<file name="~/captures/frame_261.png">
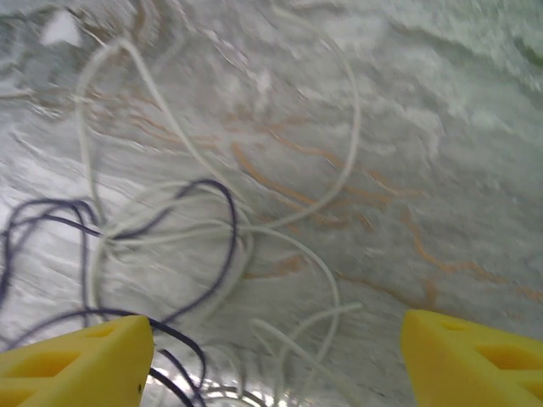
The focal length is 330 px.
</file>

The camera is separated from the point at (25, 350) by 71 mm.
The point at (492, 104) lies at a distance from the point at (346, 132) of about 49 mm.
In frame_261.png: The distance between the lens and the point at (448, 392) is 71 mm.
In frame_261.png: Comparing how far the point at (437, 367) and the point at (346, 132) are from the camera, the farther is the point at (346, 132).
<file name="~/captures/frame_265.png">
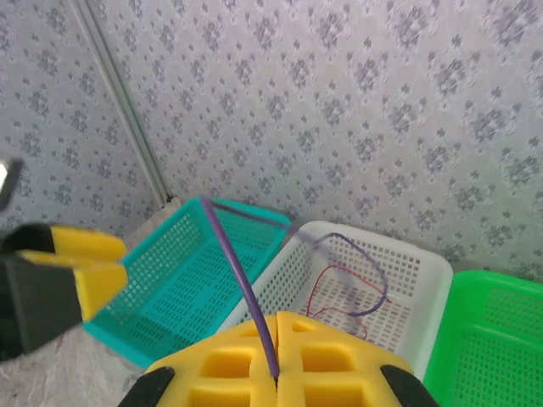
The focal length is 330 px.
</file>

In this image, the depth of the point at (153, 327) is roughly 619 mm.
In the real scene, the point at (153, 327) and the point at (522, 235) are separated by 658 mm, point to point.
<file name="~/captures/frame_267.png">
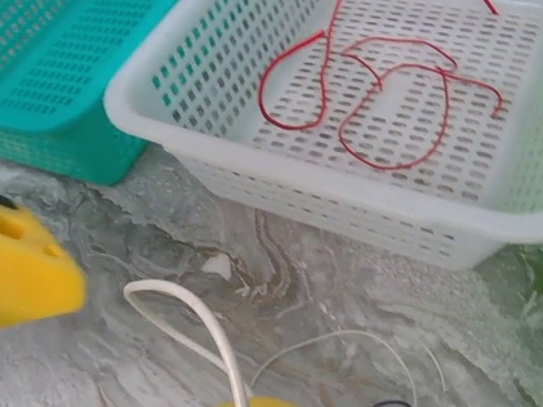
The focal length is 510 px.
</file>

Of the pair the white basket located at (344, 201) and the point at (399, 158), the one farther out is the point at (399, 158).
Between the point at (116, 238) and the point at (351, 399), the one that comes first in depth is the point at (351, 399).
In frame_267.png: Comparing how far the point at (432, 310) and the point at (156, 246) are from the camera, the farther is the point at (156, 246).
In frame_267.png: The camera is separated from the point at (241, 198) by 344 mm.
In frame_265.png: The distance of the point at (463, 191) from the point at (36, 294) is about 571 mm.
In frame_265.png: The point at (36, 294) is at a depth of 193 mm.
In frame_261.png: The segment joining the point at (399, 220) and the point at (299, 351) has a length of 57 mm.
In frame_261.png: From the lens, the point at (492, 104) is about 110 mm away.
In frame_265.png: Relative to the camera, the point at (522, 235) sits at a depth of 530 mm.
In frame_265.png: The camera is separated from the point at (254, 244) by 728 mm.
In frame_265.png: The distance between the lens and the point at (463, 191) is 536 mm.
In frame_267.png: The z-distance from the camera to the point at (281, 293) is 320 mm.
